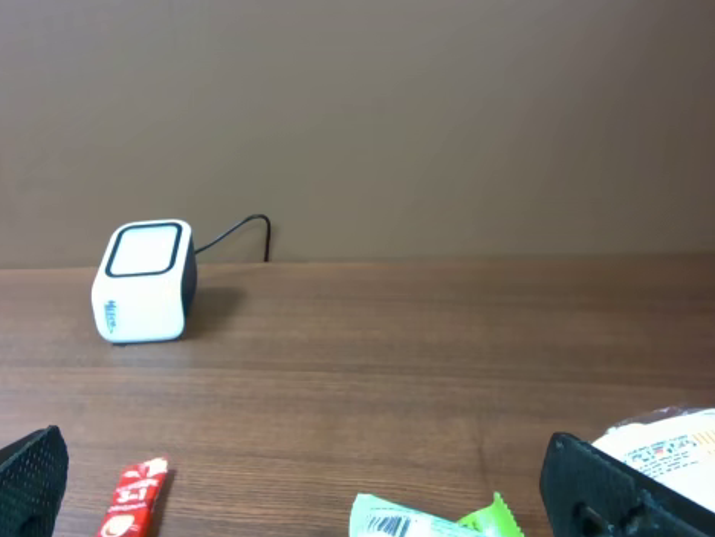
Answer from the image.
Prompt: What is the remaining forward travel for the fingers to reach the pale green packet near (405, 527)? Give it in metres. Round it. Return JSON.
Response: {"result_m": 0.09}

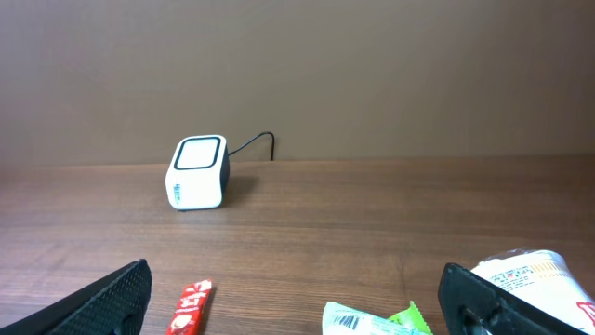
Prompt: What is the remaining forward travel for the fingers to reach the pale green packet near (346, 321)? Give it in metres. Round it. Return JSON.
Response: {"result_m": 0.09}

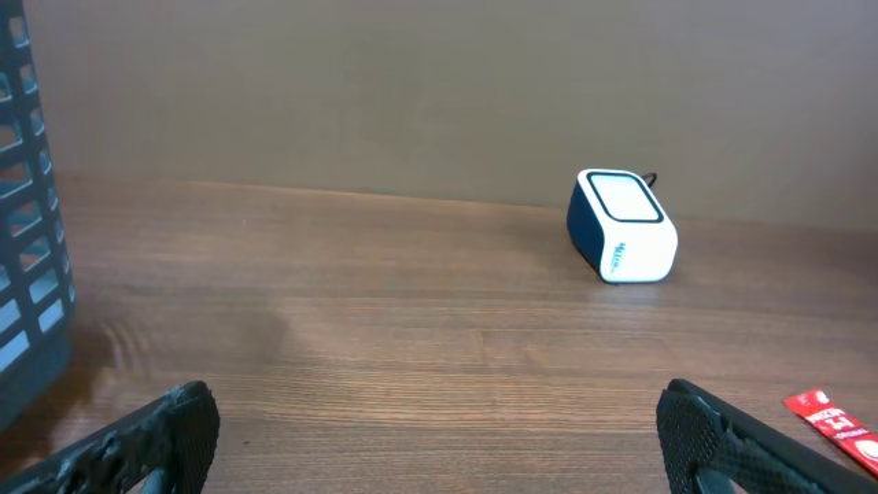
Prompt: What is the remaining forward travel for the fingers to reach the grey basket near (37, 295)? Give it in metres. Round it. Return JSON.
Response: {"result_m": 0.15}

